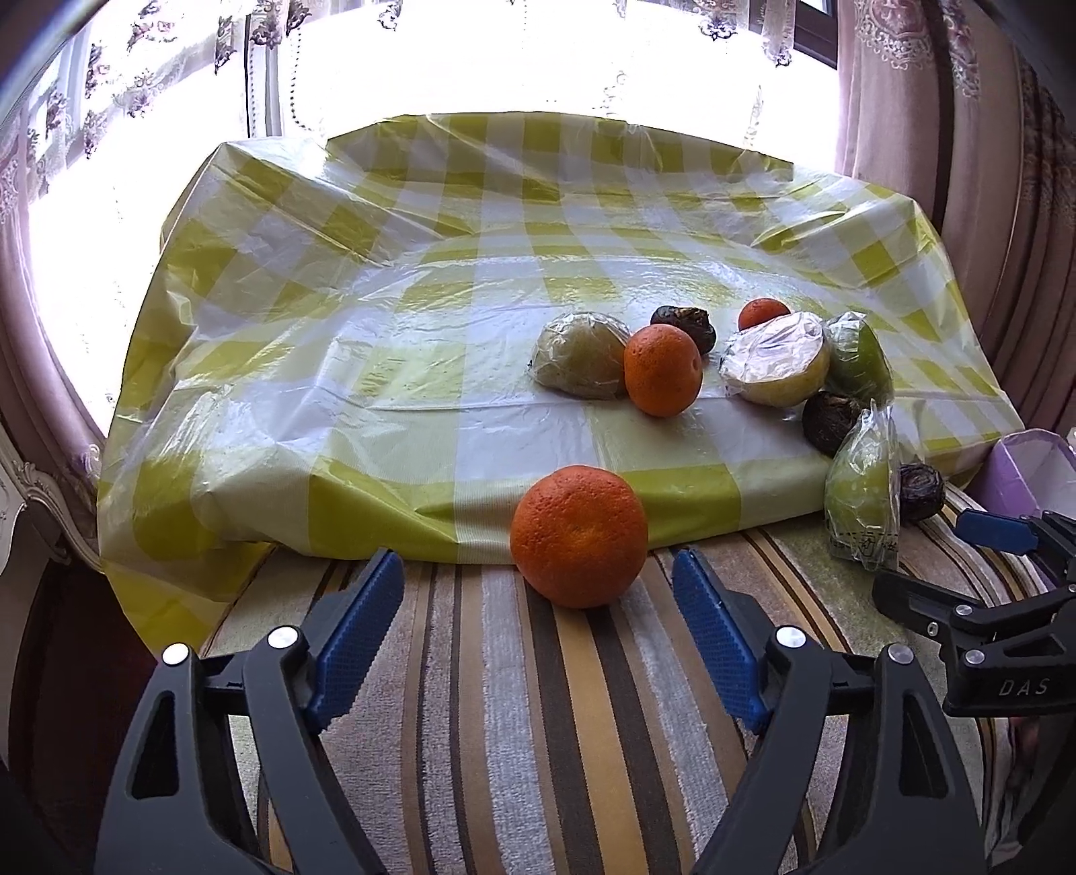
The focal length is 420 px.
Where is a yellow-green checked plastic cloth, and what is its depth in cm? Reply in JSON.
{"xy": [330, 390], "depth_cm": 17.9}
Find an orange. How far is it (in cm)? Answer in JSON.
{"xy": [577, 539], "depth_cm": 11.5}
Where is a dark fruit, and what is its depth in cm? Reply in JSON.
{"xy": [693, 320], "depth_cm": 22.4}
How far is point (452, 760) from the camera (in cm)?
8.4
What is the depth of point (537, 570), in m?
0.117
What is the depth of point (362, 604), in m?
0.083
